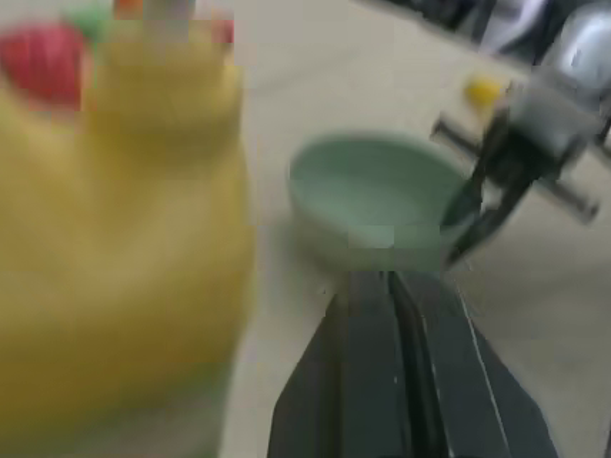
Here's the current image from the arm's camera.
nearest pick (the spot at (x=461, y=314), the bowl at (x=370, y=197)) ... the spot at (x=461, y=314)
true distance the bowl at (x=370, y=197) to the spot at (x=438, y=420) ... 0.358 m
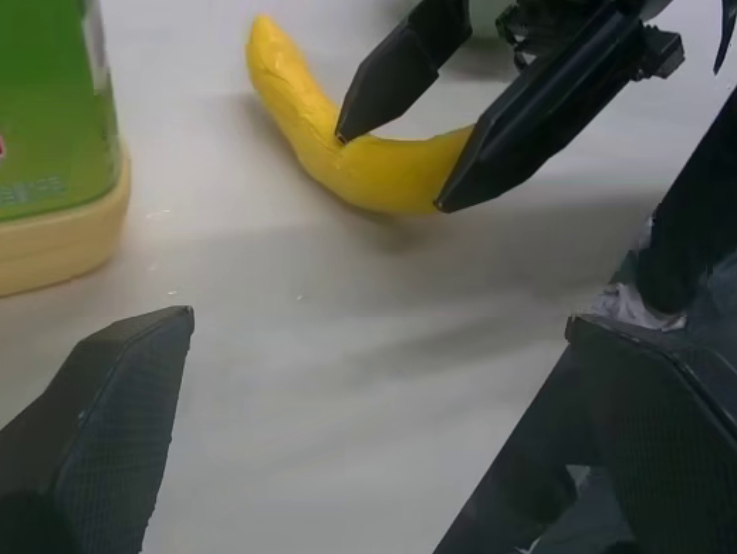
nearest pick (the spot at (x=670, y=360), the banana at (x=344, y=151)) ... the spot at (x=670, y=360)
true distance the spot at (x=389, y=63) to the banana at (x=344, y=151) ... 0.039 m
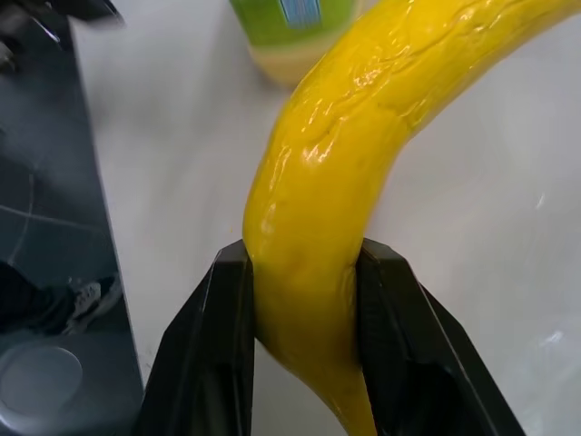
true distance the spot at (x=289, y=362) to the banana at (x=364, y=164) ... 0.046 m
